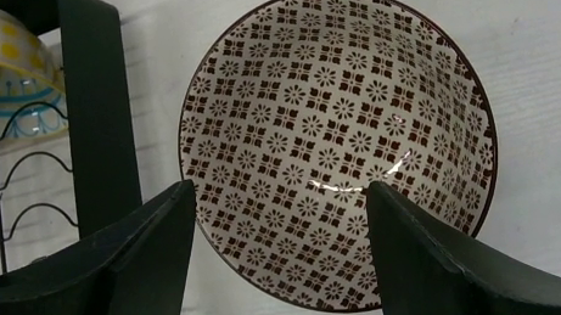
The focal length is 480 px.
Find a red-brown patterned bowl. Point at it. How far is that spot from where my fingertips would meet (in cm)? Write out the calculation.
Where the fingertips would meet: at (280, 192), depth ≈ 14.9 cm
Red-brown patterned bowl: at (332, 90), depth ≈ 20.5 cm
Ahead = object depth - fingertip depth = 20.5 - 14.9 = 5.6 cm
Right of the fingertips ≈ 2.2 cm
Down from the fingertips ≈ -3.7 cm
Total distance = √(ahead² + right² + down²) = √(5.6² + 2.2² + (-3.7)²) = 7.1 cm
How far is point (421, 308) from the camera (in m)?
0.092
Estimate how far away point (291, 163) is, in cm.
21.2
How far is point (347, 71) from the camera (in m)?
0.200
